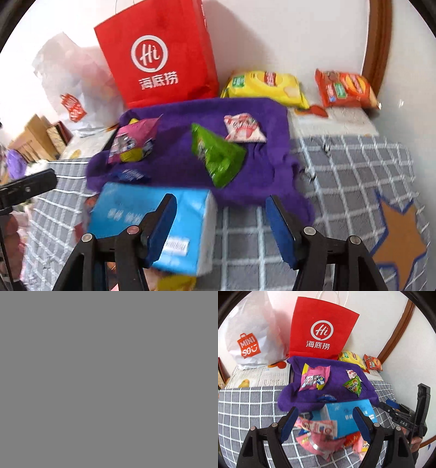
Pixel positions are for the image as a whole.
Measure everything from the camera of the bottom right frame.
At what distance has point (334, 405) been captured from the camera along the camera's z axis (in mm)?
198

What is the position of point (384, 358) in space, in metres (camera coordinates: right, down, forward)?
(0.506, -0.233, 0.564)

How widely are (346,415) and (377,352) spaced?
2.087 ft

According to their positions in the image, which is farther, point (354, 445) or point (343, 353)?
point (343, 353)

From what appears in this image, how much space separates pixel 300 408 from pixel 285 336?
298 mm

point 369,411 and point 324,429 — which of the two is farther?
point 369,411

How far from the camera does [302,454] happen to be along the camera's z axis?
145mm

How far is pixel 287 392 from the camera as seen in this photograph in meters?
0.198

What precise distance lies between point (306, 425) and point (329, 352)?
29.5 cm

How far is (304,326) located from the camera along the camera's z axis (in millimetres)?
230

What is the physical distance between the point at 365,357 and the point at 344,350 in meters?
0.199

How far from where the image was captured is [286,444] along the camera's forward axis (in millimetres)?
150

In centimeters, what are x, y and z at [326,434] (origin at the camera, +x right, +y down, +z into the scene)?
(0.2, 10.0, 15.1)

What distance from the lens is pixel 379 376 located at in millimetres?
515

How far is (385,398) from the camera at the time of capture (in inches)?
14.53

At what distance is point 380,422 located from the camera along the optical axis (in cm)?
26.8

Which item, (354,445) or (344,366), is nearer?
(354,445)

